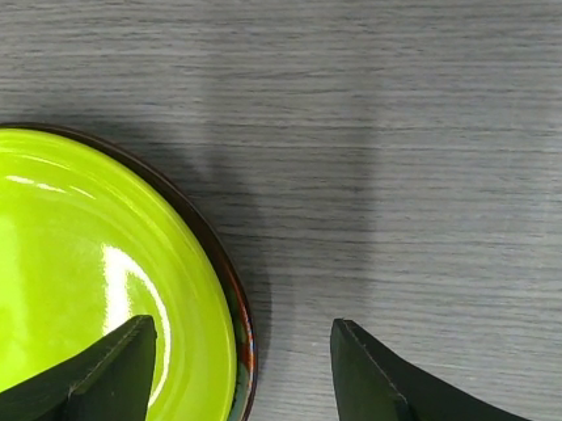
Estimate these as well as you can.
**Right or left: which way to slide the gripper toward the lime green plate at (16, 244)?**
left

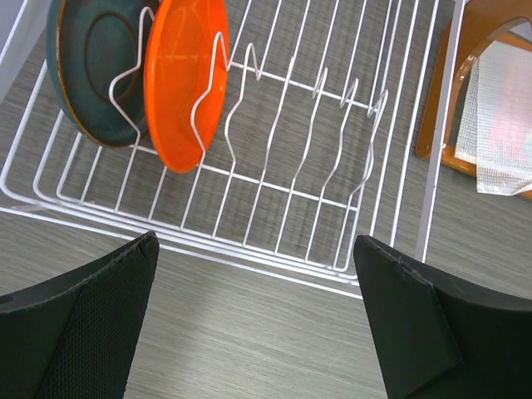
**Right or left: which way to slide the gripper toward the orange plate at (187, 25)?**
left

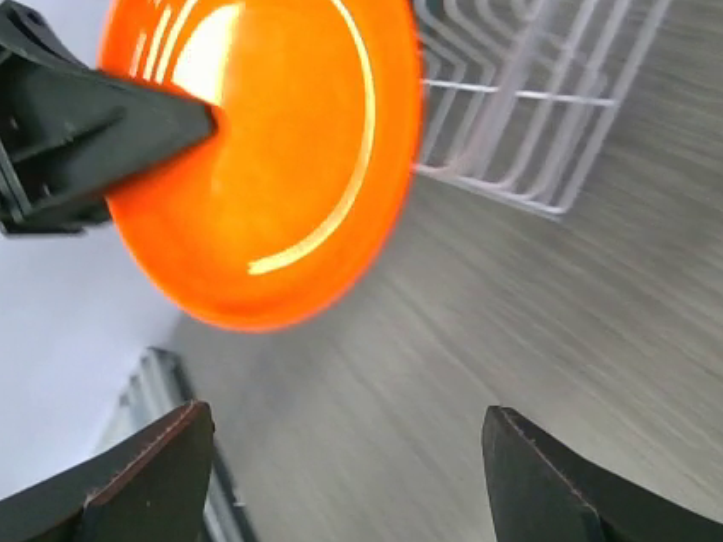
**Right or left: which way to slide the gripper toward the orange plate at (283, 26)?**
left

